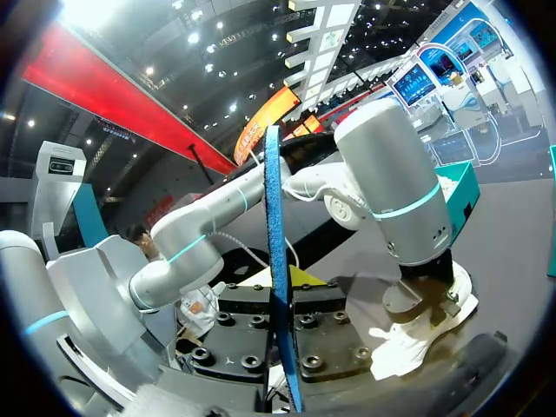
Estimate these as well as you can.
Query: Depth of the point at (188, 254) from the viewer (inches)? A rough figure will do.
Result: 14
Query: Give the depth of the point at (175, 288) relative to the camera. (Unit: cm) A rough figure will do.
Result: 34
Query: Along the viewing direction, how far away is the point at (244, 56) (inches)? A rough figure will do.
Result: 175
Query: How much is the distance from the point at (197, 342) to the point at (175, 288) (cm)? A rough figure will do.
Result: 179
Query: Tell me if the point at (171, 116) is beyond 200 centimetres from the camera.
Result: Yes
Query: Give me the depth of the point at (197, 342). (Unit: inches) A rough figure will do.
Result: 54
